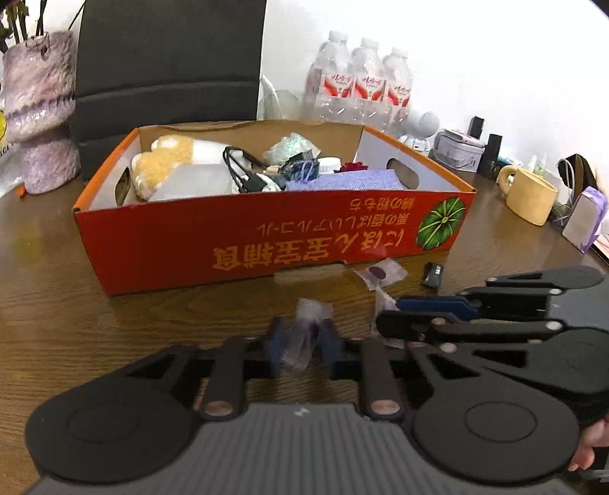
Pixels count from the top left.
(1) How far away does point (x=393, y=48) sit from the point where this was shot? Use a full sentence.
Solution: The range from the camera to point (x=393, y=48) is 0.40 metres.
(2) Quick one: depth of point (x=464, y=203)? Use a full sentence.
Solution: The camera sees point (x=464, y=203) at a depth of 0.24 metres.
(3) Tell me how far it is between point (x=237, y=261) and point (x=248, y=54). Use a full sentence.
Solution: The segment joining point (x=237, y=261) and point (x=248, y=54) has a length of 0.28 metres.
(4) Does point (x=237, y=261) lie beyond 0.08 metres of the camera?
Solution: Yep.
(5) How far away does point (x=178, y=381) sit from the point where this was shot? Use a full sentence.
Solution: From the lens, point (x=178, y=381) is about 0.07 metres away.
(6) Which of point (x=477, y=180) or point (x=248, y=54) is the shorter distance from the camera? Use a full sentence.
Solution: Of point (x=477, y=180) and point (x=248, y=54), the one in front from the camera's view is point (x=248, y=54).
